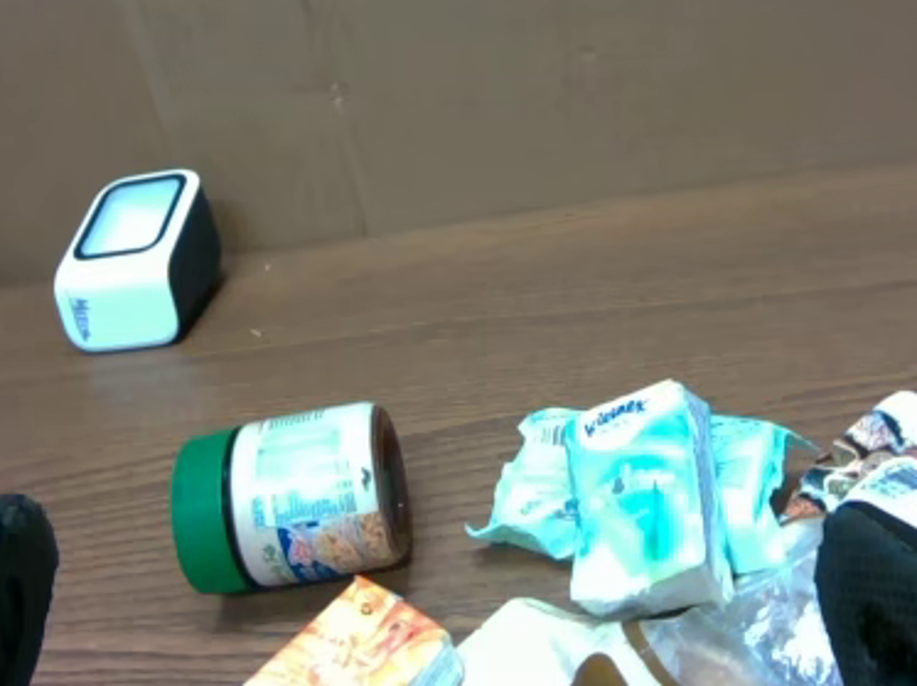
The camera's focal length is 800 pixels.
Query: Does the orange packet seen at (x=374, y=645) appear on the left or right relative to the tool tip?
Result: The orange packet seen at (x=374, y=645)? left.
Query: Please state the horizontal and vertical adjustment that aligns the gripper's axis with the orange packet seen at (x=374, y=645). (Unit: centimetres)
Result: The sideways and vertical offset from the gripper's axis to the orange packet seen at (x=374, y=645) is 2.3 centimetres left and 16.6 centimetres down.
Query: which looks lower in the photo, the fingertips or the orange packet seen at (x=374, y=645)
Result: The orange packet seen at (x=374, y=645) is lower in the photo.
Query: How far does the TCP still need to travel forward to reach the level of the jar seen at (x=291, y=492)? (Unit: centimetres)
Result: Approximately 16.2 centimetres.
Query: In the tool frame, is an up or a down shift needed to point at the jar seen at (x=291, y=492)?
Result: To aim directly at the jar seen at (x=291, y=492), the end effector must shift, in its own frame, down.
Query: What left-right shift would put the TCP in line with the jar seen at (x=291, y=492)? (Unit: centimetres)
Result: 5.7 centimetres left to line up with the jar seen at (x=291, y=492).
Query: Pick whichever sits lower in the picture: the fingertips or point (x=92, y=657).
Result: In the picture, point (x=92, y=657) appears lower than the fingertips.
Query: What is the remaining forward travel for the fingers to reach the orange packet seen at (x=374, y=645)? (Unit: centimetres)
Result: Approximately 11.8 centimetres.
